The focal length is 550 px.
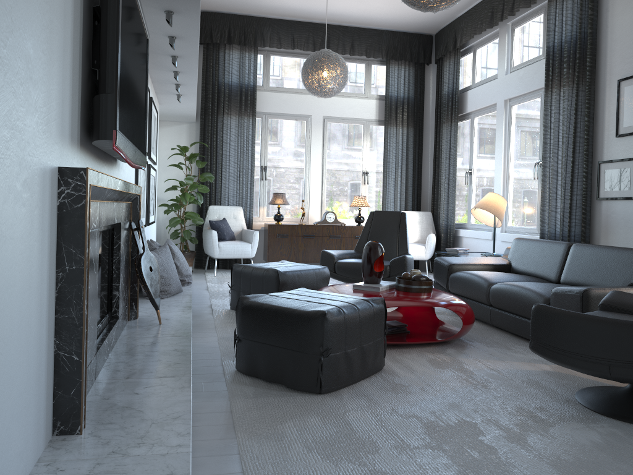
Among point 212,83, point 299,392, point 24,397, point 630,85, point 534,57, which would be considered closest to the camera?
point 24,397

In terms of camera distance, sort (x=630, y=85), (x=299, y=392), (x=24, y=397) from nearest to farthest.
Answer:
(x=24, y=397) < (x=299, y=392) < (x=630, y=85)

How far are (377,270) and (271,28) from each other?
455 centimetres

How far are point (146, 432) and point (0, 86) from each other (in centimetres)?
104

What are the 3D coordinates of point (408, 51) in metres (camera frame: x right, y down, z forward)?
(1.27, -2.26, 7.55)

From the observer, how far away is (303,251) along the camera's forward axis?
6948 millimetres

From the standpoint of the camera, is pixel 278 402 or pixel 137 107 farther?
pixel 137 107

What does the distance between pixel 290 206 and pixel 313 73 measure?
2.19 meters

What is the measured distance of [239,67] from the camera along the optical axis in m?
7.07

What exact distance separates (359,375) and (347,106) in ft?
17.9

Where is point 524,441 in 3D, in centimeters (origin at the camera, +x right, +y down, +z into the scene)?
(75, 81, 196)

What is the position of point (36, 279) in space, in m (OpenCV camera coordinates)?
(-0.69, 0.16, 1.35)

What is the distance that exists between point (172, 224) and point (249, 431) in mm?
4568

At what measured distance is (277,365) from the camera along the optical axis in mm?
2505

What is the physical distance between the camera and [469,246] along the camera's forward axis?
6.77 m

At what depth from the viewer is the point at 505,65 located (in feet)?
20.0

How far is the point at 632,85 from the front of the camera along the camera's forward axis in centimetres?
429

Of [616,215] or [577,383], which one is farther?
[616,215]

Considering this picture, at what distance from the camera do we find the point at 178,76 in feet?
14.5

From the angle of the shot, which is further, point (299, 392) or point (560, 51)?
point (560, 51)

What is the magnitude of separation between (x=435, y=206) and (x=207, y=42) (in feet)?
12.1

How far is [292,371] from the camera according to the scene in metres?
2.45

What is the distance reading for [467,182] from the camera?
6.82 m
